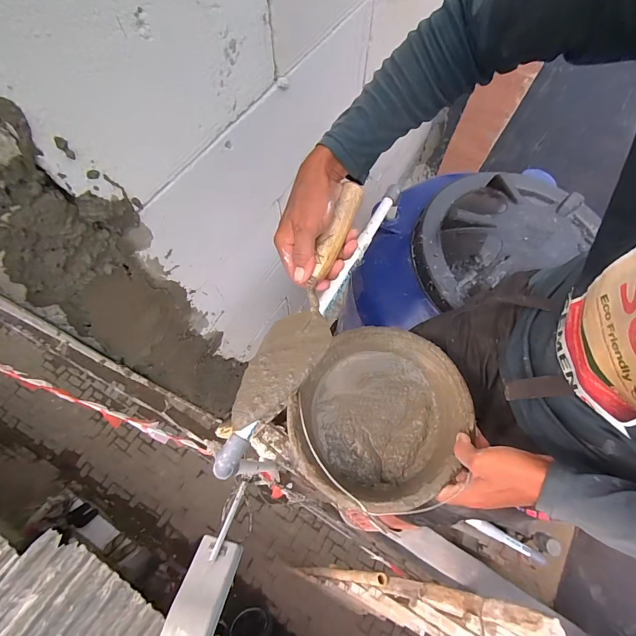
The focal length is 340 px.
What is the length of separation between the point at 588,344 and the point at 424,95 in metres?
0.295

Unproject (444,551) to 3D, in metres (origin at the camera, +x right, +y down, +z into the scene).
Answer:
(0.418, 0.769, 1.130)

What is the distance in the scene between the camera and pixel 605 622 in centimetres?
101.6

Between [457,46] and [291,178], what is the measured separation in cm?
39.6

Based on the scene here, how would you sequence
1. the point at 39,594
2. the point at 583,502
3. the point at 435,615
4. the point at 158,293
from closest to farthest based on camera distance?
the point at 583,502 → the point at 158,293 → the point at 435,615 → the point at 39,594

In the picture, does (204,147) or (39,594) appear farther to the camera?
(39,594)

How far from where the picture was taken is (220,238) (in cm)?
69.3

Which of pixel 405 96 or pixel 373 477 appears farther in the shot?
pixel 373 477

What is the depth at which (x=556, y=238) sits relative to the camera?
664 millimetres

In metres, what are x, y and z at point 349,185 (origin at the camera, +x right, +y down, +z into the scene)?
(0.038, -0.157, 0.408)

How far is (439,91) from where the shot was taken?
0.366 meters

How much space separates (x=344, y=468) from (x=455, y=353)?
25.4 centimetres

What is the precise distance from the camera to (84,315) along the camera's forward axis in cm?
41.2

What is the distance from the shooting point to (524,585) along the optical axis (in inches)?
48.43

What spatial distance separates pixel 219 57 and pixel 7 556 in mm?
2430

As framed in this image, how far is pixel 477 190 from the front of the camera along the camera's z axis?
0.773 m

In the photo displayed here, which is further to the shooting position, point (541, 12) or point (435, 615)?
point (435, 615)

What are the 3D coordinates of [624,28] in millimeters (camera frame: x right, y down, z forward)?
(199, -188, 222)

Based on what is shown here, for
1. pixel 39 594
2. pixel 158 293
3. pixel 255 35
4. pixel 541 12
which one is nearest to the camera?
pixel 541 12

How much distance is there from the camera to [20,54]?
0.237m

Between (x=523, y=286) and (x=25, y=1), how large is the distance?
2.023ft

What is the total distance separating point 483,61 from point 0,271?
50.2cm

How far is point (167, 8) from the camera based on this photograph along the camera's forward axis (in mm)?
302
